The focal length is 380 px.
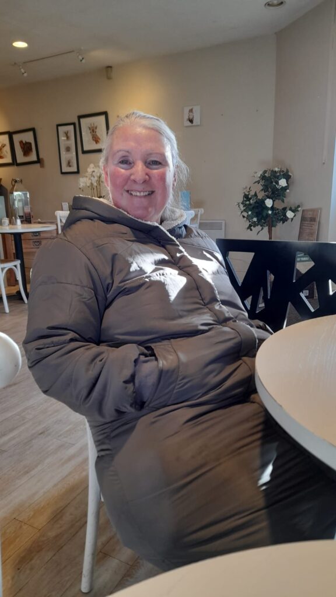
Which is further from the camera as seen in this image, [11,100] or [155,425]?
[11,100]

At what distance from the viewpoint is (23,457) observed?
5.04ft

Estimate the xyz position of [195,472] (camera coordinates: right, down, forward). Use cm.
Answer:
(5, 33, 72)

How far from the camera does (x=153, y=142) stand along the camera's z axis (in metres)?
1.17

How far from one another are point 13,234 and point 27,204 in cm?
112

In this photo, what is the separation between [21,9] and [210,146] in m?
2.17

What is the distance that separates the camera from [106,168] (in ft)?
4.05

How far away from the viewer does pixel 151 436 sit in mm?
778

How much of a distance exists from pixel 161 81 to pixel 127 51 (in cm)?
48

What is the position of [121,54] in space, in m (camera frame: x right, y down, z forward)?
(-0.52, -2.72, 4.21)

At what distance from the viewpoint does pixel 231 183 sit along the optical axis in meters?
4.29

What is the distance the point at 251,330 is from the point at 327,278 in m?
0.53

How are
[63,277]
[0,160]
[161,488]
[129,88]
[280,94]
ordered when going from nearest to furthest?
[161,488] → [63,277] → [280,94] → [129,88] → [0,160]

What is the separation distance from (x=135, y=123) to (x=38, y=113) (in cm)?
479

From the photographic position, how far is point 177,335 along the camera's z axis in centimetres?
92

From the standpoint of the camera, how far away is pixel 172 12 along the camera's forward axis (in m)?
3.29

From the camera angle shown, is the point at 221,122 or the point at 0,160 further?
the point at 0,160

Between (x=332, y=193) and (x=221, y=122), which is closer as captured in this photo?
(x=332, y=193)

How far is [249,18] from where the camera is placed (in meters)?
3.46

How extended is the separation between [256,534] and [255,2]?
3854 millimetres

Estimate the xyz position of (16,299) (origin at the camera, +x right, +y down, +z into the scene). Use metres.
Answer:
(-1.74, 0.01, 4.32)

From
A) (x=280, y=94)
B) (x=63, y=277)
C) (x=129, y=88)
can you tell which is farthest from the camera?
(x=129, y=88)

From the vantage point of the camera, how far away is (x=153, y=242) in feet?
3.62
